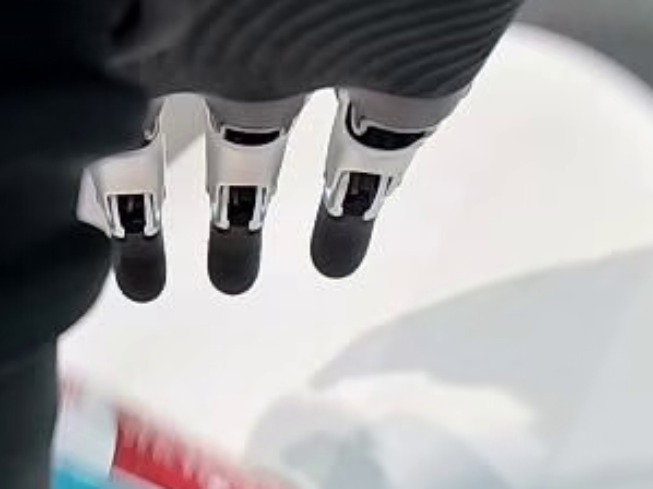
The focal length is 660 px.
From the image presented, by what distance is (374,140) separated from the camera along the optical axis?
12.0cm

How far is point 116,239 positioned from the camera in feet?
0.43

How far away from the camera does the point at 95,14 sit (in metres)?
0.05

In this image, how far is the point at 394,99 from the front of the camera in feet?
0.33

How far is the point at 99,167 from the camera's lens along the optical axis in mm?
127

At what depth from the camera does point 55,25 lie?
4.9cm

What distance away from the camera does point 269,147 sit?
0.418 ft

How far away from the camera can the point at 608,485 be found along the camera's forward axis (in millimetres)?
192

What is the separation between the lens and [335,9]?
0.242 ft

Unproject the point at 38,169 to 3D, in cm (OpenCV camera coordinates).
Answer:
(-2.3, -0.6, 5.2)
